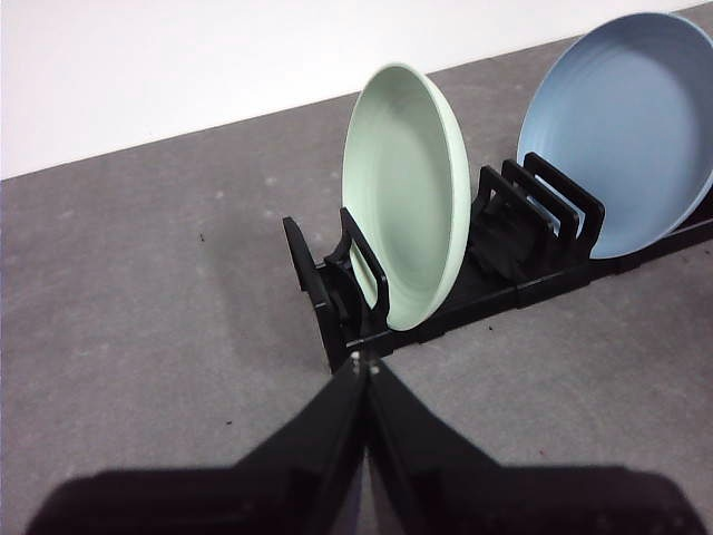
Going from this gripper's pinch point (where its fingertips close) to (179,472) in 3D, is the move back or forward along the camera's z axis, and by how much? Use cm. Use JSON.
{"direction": "back", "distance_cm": 7.5}

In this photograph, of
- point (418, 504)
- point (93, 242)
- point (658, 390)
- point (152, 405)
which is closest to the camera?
point (418, 504)

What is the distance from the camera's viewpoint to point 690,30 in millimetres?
384

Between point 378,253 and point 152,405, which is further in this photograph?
point 378,253

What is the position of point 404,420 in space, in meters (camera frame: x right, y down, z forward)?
(0.007, 0.028, 0.093)

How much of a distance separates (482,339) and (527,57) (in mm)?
579

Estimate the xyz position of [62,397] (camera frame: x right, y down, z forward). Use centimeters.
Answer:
(-24.9, 10.7, 42.0)

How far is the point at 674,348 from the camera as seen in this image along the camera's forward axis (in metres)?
0.382

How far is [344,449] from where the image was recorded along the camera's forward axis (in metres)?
0.091

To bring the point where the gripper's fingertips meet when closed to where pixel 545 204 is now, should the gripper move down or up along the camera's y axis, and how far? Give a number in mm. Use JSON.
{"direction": "up", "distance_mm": 80}

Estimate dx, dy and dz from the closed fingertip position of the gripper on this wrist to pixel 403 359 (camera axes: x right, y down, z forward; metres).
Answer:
(0.031, 0.047, 0.276)

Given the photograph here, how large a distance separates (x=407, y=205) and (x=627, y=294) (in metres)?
0.201

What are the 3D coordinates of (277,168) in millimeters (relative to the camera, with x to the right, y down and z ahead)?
(-113, -129, 656)

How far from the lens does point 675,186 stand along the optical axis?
0.400 metres

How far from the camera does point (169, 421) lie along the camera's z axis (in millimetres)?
390

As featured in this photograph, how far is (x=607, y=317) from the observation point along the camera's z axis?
41.2 cm

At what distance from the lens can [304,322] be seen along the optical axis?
452mm

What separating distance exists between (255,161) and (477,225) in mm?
333

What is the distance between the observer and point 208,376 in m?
0.419

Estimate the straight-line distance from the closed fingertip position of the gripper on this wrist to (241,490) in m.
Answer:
0.080

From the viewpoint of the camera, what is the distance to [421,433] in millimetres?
88

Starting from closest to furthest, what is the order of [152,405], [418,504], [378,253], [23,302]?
[418,504]
[152,405]
[378,253]
[23,302]

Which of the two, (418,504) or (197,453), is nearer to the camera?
(418,504)

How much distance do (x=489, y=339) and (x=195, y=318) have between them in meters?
0.266

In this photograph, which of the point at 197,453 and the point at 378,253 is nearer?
the point at 197,453

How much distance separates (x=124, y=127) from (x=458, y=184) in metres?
0.614

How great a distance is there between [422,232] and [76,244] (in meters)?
0.423
